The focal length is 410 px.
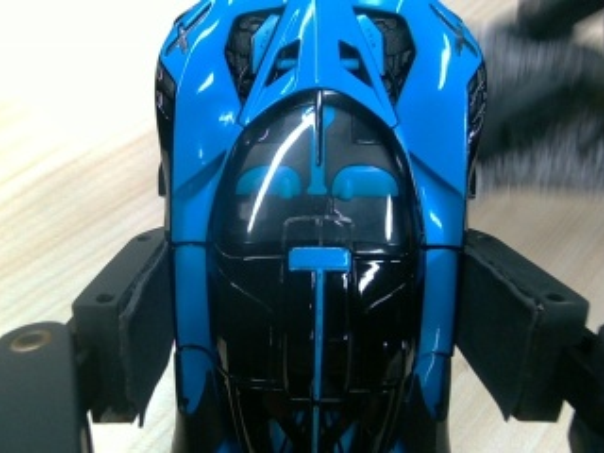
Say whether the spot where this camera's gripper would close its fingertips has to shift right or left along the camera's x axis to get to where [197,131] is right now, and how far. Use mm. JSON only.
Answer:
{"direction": "left", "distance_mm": 20}

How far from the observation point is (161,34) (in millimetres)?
260

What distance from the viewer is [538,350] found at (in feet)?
0.21

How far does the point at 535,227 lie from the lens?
0.24 meters

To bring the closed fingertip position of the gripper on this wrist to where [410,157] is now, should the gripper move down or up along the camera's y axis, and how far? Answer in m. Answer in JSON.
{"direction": "up", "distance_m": 0.019}

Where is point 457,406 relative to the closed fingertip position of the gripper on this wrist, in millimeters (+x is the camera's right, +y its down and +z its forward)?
(69, 75, 77)

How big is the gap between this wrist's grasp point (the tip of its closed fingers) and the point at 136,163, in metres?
0.14

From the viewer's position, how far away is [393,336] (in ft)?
0.25

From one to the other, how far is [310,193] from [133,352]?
40mm

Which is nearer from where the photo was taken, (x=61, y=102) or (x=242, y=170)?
(x=242, y=170)

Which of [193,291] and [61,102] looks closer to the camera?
[193,291]

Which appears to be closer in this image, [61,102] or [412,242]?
[412,242]

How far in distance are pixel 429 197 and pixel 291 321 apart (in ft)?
0.11

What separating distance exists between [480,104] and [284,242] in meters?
0.04

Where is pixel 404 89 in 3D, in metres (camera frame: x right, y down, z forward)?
(0.019, -0.025, 0.077)

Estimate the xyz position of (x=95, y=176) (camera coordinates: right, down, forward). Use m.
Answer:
(-0.109, -0.026, 0.206)

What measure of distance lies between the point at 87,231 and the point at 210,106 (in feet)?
0.49

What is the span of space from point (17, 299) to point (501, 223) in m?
0.25

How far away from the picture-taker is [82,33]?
0.813 ft

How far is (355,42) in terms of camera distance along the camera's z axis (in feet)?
0.25

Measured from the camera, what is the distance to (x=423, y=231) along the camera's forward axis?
79mm

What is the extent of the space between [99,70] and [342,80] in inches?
8.59

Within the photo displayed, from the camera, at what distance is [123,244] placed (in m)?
0.19

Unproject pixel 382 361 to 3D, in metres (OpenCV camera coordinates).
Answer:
(0.014, 0.024, 0.075)

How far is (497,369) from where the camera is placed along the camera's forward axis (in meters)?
0.07
